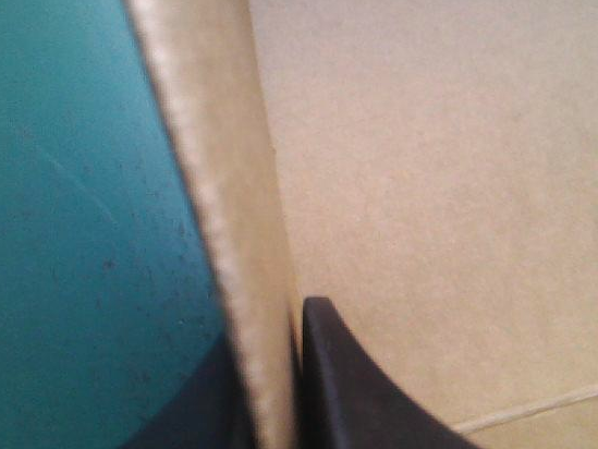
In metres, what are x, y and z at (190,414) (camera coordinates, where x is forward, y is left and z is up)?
(0.075, 0.015, -0.026)

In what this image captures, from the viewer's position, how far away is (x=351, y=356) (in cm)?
9.1

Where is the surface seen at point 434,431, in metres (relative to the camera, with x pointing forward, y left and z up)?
(0.070, -0.017, -0.026)

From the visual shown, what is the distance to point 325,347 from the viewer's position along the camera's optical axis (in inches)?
3.69

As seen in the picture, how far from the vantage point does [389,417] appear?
7.4cm

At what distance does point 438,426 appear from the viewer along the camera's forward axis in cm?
7.1

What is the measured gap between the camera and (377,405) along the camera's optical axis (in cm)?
7.7

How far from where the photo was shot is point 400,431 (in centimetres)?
7.0

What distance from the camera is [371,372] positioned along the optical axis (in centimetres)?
8.6

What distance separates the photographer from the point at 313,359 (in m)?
0.094

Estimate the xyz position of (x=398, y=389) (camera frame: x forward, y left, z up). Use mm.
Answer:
(81, -14, -24)

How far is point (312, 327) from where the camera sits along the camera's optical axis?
101 mm
